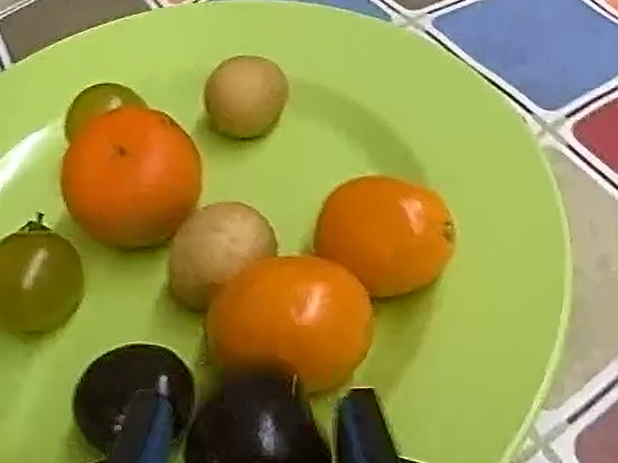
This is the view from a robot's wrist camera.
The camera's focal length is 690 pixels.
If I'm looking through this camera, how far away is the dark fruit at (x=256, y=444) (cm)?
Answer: Approximately 12.4 cm.
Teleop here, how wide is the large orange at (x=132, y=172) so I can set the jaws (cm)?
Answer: Around 4.0 cm across.
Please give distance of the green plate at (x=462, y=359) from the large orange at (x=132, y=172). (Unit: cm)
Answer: About 9.8 cm apart.
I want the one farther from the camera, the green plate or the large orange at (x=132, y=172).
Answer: The large orange, I'd say.
